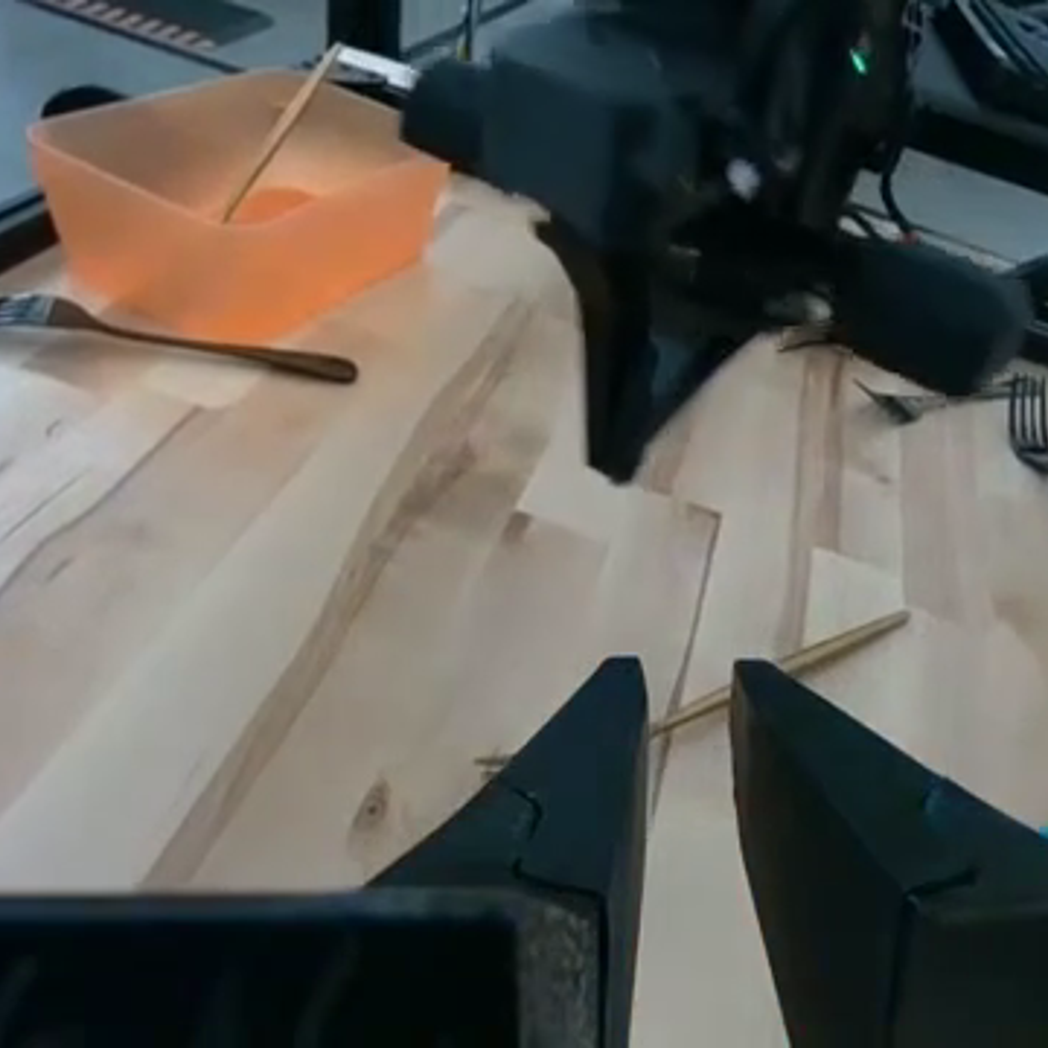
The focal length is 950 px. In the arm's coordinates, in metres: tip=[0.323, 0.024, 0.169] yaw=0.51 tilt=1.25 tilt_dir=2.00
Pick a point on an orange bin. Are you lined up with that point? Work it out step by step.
Orange bin: at (132, 202)
Going straight down, the gripper lands: below the image
Offset right in the image ≈ -0.195 m
Offset up in the image ≈ 0.332 m
Image right, in the arm's axes = (cos(yaw), sin(yaw)) = (cos(0.51), sin(0.51)) = (0.873, 0.488)
Image up, in the arm's axes = (-sin(yaw), cos(yaw)) = (-0.488, 0.873)
Move = offset right × image right + offset up × image up = -0.195 × (0.873, 0.488) + 0.332 × (-0.488, 0.873) = (-0.332, 0.195) m
Goal = tip + move = (0.323, 0.024) + (-0.332, 0.195) = (-0.009, 0.219) m
Distance to move = √((-0.332)² + 0.195²) = 0.385 m
Lined up (within 0.02 m)? 0.385 ≥ 0.02, so no
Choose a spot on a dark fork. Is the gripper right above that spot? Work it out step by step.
Dark fork: at (144, 333)
Going straight down, the gripper lands: below the image
Offset right in the image ≈ -0.190 m
Offset up in the image ≈ 0.323 m
Image right, in the arm's axes = (cos(yaw), sin(yaw)) = (cos(0.51), sin(0.51)) = (0.873, 0.488)
Image up, in the arm's axes = (-sin(yaw), cos(yaw)) = (-0.488, 0.873)
Move = offset right × image right + offset up × image up = -0.190 × (0.873, 0.488) + 0.323 × (-0.488, 0.873) = (-0.323, 0.189) m
Goal = tip + move = (0.323, 0.024) + (-0.323, 0.189) = (0.000, 0.213) m
Distance to move = √((-0.323)² + 0.189²) = 0.374 m
Lined up (within 0.02 m)? 0.374 ≥ 0.02, so no
